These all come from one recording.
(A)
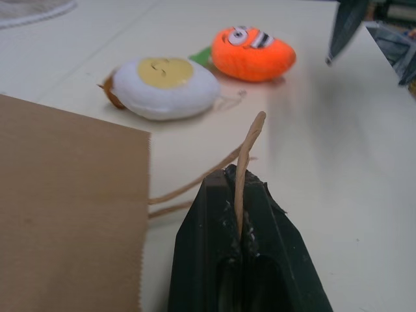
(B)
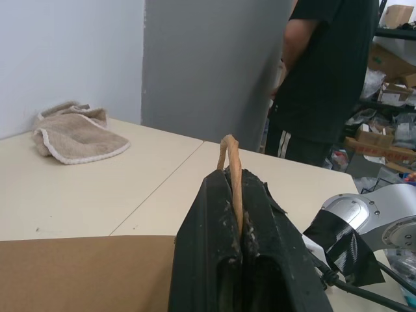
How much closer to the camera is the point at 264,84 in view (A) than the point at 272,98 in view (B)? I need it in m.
0.674 meters.
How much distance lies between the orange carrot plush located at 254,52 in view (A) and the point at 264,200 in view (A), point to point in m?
Roughly 0.216 meters.
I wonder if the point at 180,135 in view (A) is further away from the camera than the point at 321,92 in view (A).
No.
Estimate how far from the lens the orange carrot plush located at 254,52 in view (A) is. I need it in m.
Roughly 0.251 meters.
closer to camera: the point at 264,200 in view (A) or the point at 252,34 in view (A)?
The point at 264,200 in view (A).
